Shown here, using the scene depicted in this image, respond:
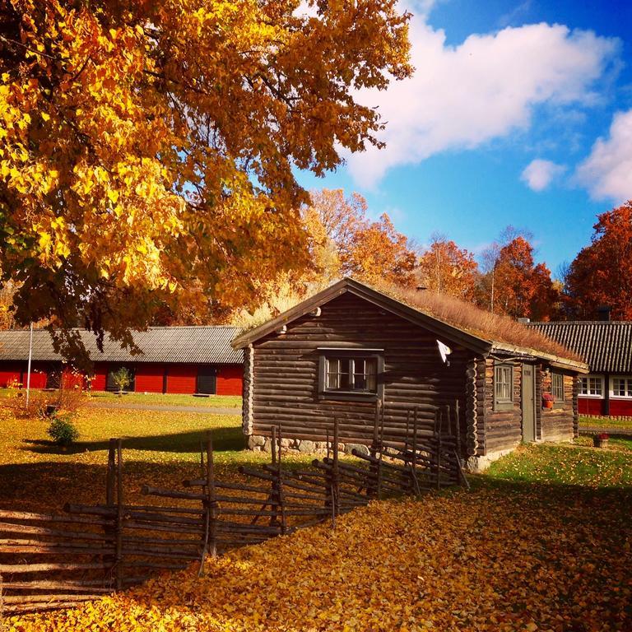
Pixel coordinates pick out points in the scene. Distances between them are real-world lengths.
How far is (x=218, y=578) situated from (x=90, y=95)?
19.4 ft

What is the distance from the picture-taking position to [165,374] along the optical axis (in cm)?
4266

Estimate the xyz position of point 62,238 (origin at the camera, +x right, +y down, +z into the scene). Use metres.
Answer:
(-2.61, -0.80, 6.18)

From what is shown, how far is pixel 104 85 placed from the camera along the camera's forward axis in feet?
21.3

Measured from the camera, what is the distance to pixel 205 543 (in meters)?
7.91

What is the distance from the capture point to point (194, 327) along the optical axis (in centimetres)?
4431

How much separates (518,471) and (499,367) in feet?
10.7

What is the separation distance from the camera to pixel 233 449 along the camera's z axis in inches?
763

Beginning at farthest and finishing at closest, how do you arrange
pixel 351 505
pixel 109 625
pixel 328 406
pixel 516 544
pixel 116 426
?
1. pixel 116 426
2. pixel 328 406
3. pixel 351 505
4. pixel 516 544
5. pixel 109 625

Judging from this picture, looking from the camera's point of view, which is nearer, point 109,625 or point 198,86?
point 109,625

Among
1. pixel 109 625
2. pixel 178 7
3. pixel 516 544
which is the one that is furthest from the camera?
pixel 516 544

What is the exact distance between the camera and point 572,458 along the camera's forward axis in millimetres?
16812

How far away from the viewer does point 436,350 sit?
16641mm

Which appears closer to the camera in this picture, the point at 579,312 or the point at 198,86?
the point at 198,86

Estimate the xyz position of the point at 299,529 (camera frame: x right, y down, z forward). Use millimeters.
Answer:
(-262, 3491, 9805)

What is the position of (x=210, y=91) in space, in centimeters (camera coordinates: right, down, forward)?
(-162, -344, 920)

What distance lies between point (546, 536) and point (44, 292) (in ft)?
29.9

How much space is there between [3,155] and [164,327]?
133ft

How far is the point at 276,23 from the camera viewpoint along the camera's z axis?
973 cm

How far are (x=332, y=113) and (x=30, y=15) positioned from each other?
4366 millimetres

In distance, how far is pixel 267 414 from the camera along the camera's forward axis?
18.9 metres

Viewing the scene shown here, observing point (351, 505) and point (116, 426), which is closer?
point (351, 505)

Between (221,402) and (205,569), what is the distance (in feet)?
97.2
